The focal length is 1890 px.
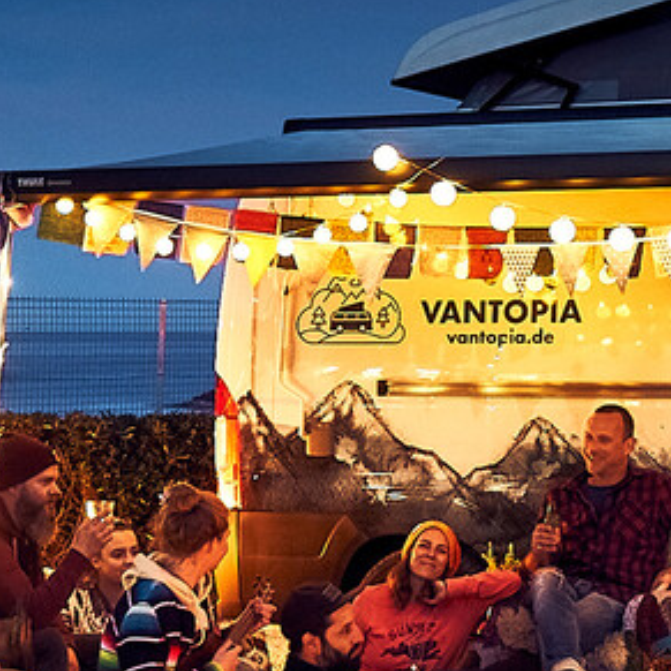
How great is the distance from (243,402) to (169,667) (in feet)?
9.85

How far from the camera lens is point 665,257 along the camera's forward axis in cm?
665

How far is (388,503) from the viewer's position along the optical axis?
25.3 feet

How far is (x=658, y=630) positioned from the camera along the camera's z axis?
627 cm

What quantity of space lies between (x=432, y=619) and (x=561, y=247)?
5.56 feet

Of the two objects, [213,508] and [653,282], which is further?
[653,282]

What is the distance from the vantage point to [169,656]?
4.94m

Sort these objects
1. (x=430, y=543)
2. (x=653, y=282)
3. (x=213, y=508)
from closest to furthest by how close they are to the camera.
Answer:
(x=213, y=508)
(x=430, y=543)
(x=653, y=282)

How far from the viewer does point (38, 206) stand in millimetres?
6963

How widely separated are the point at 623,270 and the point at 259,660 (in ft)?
6.60

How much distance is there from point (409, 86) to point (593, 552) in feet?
13.6

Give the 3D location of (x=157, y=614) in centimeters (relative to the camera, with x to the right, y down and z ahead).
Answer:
(-46, 72, 490)

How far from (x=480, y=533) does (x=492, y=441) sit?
377mm

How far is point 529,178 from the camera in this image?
631cm

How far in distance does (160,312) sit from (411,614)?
8866 mm

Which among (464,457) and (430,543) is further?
(464,457)

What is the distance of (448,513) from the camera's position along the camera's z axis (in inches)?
302

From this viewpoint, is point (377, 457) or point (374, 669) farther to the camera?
point (377, 457)

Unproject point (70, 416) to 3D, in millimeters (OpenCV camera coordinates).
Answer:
(-1615, 491, 11562)

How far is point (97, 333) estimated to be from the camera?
1807 cm

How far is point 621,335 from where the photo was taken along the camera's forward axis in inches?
293

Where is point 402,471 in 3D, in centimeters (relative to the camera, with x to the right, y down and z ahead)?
(27, 56, 771)

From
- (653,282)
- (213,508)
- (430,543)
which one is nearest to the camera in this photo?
(213,508)
